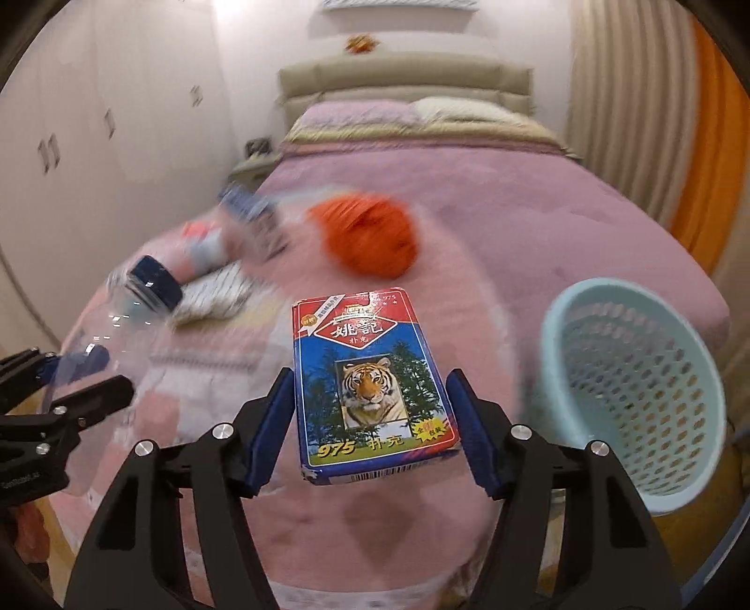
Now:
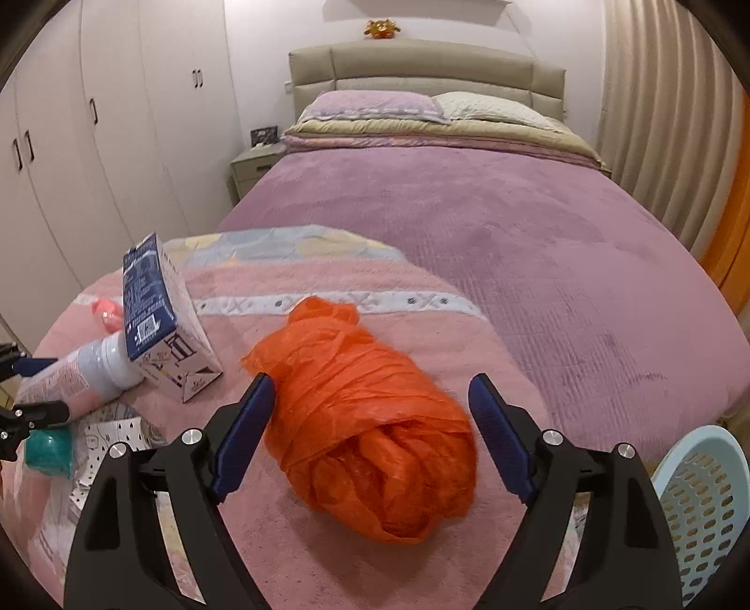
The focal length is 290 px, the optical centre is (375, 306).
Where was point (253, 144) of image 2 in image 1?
[248, 156]
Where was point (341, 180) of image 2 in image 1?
[334, 179]
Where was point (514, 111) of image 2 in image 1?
[484, 111]
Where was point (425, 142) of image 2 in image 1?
[405, 144]
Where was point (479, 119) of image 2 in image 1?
[452, 120]
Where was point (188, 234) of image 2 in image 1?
hidden
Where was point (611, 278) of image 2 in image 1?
[563, 233]
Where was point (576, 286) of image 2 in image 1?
[529, 239]
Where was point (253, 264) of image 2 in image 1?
[294, 209]
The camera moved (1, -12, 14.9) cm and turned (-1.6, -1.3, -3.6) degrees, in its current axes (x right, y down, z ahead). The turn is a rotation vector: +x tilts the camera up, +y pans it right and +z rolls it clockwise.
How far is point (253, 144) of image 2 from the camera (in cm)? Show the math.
In image 1: (248, 156)
Lens distortion: too large to triangulate
Depth by eye ≈ 176.5 cm
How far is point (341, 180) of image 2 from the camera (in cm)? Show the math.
In image 1: (334, 179)
Lens distortion: too large to triangulate
Depth by eye ≈ 86.4 cm
